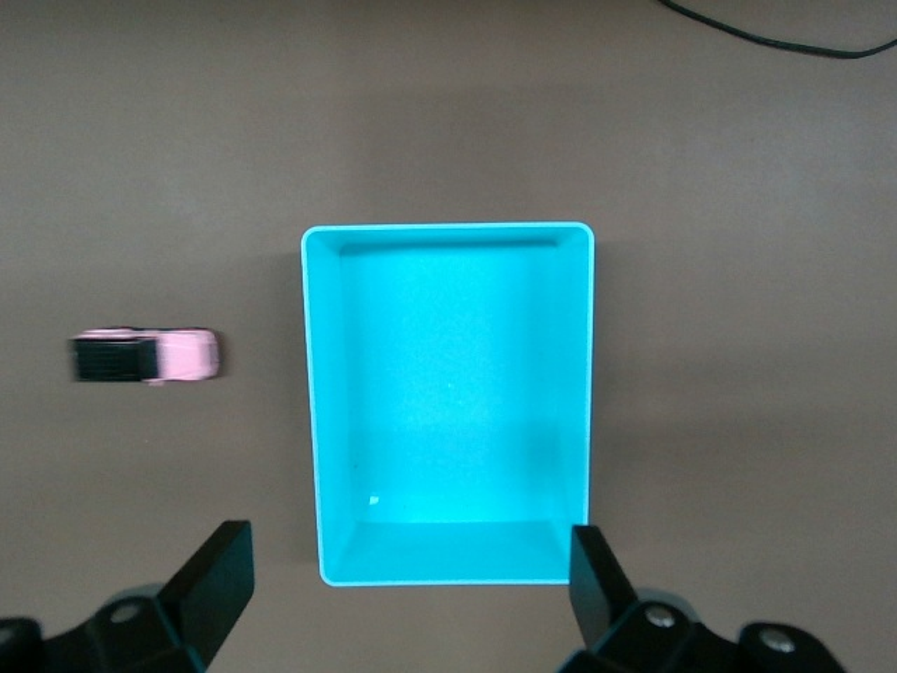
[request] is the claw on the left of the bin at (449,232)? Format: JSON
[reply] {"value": true}
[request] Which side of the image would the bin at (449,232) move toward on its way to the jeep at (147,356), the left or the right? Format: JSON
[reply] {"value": "left"}
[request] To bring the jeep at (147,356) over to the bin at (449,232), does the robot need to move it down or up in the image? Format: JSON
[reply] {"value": "up"}
